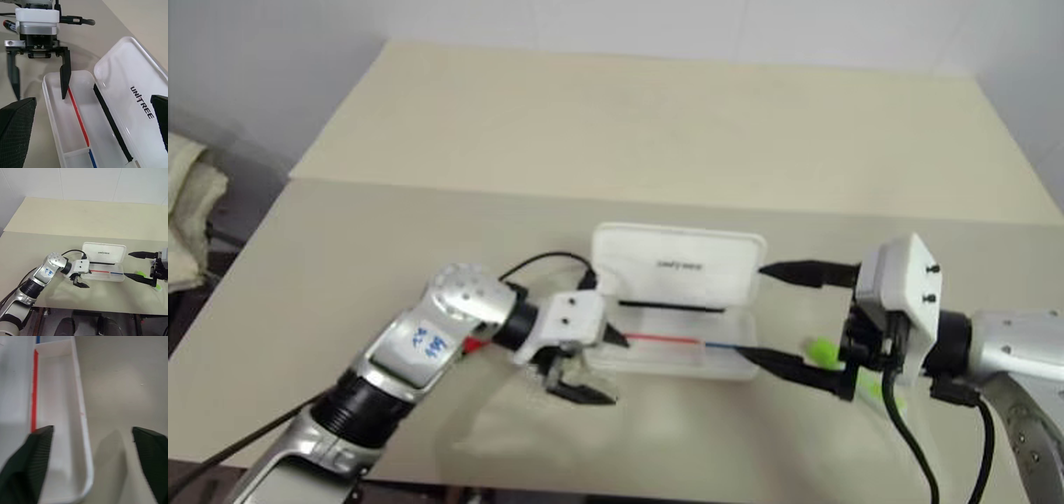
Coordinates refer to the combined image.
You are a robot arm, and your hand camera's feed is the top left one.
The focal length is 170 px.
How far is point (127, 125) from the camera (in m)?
0.226
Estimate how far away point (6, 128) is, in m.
0.063
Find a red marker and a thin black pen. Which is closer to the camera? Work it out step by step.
Red marker: pixel (10, 26), depth ≈ 36.9 cm
Thin black pen: pixel (113, 123), depth ≈ 26.3 cm
Comparison: 26.3 < 36.9
Closer to the camera: thin black pen
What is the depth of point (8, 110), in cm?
7.3
